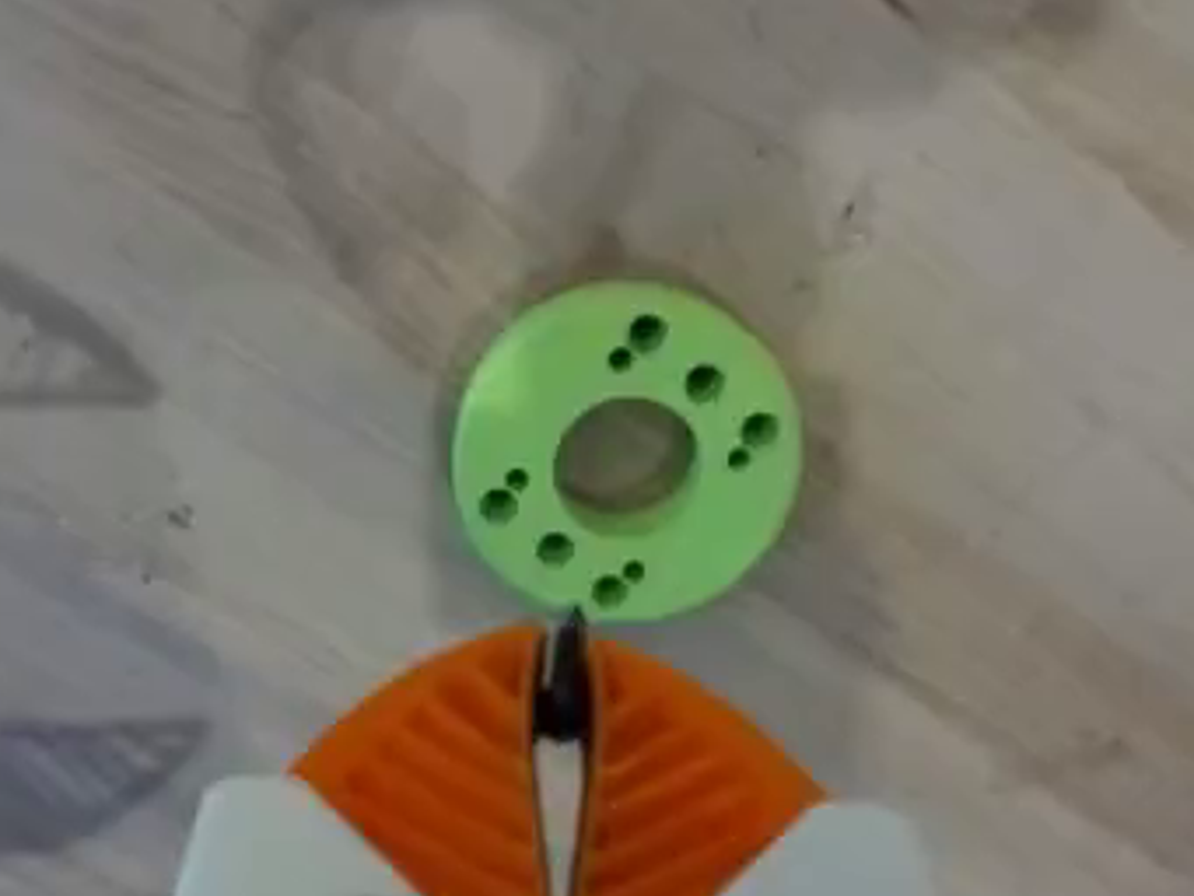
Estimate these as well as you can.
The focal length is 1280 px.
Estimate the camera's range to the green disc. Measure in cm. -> 30.9
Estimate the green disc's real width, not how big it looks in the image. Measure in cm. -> 8.8
